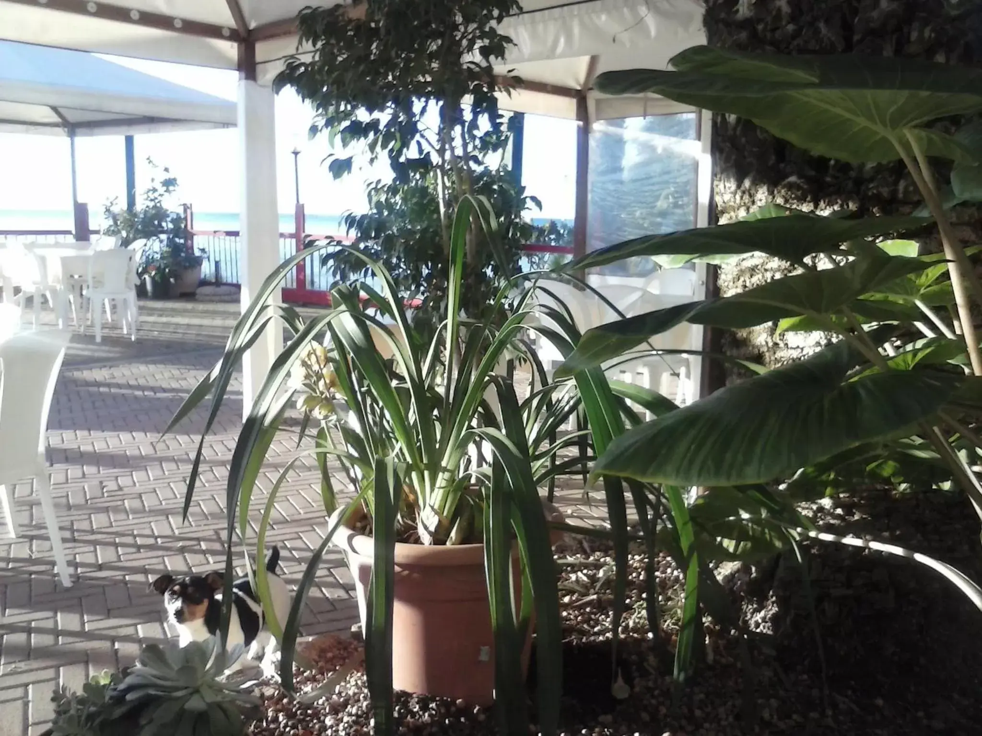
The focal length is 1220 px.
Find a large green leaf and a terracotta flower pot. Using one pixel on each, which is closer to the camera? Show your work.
Large green leaf: at (748, 307), depth ≈ 204.4 cm
Terracotta flower pot: at (434, 617), depth ≈ 249.0 cm
Compare the depths: 204.4 < 249.0
Closer to the camera: large green leaf
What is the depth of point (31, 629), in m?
3.172
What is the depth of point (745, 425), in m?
1.880
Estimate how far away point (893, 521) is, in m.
2.645
